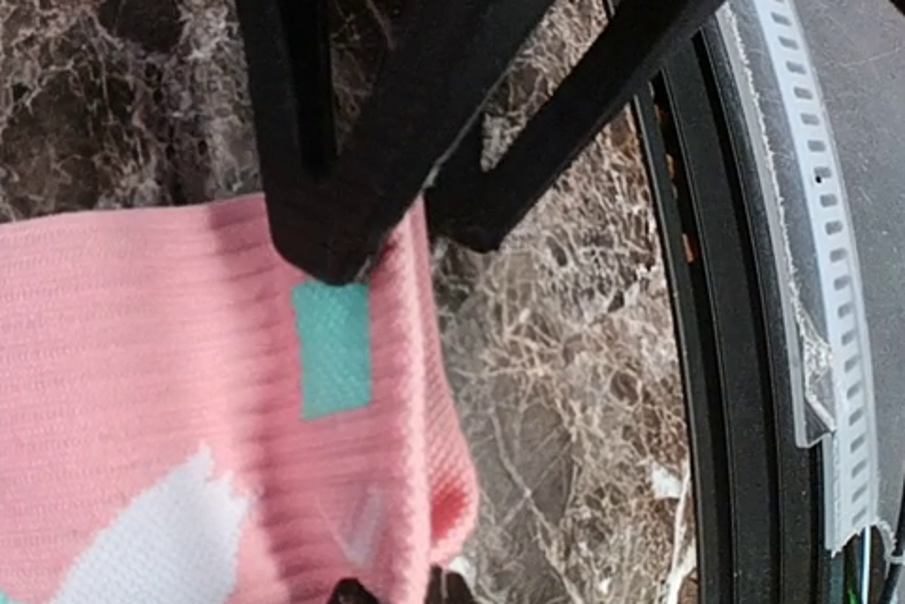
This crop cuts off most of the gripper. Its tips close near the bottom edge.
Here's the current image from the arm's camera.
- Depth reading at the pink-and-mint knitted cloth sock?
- about 0.094 meters
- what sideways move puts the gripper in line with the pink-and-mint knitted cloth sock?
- 0.047 meters left
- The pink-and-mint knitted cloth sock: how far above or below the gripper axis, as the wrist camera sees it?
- 0.021 meters up
